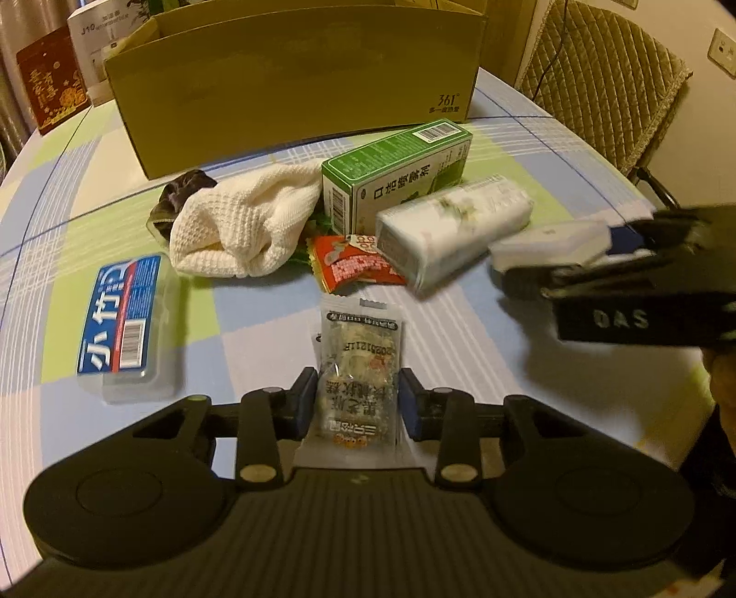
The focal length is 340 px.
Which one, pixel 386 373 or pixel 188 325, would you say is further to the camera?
pixel 188 325

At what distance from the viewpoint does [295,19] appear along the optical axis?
0.194 meters

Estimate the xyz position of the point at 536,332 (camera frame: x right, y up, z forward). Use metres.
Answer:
(0.111, -0.025, 0.194)

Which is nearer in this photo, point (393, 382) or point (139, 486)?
point (139, 486)

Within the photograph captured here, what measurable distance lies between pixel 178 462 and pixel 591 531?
3.11 inches

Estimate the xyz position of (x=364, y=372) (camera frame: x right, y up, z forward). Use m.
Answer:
(0.002, -0.036, 0.150)

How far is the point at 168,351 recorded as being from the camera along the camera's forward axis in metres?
0.166

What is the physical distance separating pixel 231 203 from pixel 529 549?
182 mm

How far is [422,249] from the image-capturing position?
0.177 metres

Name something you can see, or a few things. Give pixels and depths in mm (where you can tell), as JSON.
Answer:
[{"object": "white knit cloth", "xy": [244, 221], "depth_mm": 171}, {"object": "blue-labelled case", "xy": [124, 322], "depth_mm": 152}, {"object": "clear snack packet", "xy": [359, 368]}]

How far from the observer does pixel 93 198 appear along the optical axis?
25.6 centimetres

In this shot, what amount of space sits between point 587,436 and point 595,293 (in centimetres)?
5.6

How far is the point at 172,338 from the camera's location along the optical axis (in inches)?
6.94

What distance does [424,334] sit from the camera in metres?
0.192

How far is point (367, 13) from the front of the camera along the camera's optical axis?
205mm

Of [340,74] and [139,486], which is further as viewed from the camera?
[340,74]

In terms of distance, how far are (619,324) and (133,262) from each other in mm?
241

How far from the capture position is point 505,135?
33.2 cm
